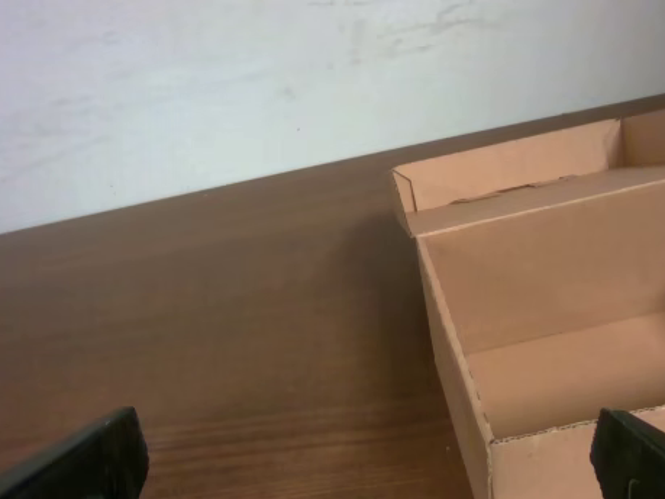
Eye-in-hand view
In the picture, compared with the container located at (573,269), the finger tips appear lower.
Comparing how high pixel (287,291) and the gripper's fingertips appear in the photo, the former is higher.
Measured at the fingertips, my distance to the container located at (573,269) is 9 inches.
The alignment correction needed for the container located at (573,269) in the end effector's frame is 5 inches to the right and 2 inches down.
